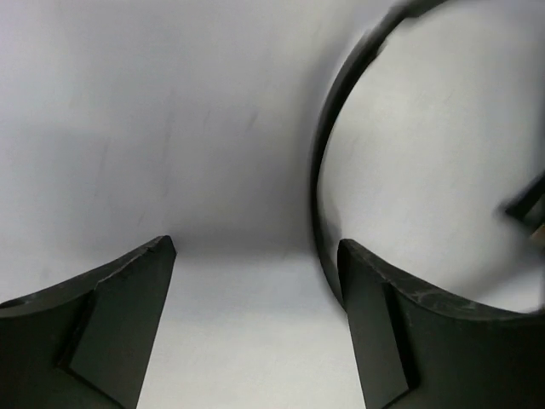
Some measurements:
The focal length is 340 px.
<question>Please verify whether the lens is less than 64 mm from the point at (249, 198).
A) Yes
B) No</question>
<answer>B</answer>
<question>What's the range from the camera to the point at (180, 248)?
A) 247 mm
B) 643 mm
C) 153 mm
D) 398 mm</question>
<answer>C</answer>
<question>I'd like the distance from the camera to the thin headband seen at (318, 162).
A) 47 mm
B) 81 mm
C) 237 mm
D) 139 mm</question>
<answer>D</answer>
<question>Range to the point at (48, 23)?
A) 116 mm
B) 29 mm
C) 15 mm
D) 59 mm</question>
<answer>A</answer>
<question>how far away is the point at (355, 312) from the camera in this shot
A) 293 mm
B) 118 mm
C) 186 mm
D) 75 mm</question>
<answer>B</answer>
